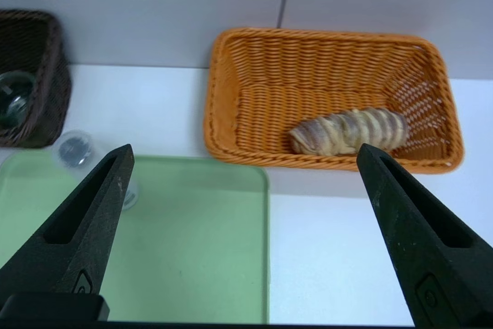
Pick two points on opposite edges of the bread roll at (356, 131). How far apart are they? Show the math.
True size ≈ 15.2 cm
Endpoints: (290, 136), (408, 128)
Size in the image = sqrt((408 - 290)^2 + (136 - 128)^2) = 118 px
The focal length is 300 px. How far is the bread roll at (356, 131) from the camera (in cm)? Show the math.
Depth = focal length * true size / size in the image = 300 * 15.2 / 118 = 38.6 cm
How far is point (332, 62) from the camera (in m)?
0.426
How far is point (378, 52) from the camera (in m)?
0.404
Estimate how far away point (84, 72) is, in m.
0.498
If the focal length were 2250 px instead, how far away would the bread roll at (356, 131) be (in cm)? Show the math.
Depth = focal length * true size / size in the image = 2250 * 15.2 / 118 = 289.8 cm
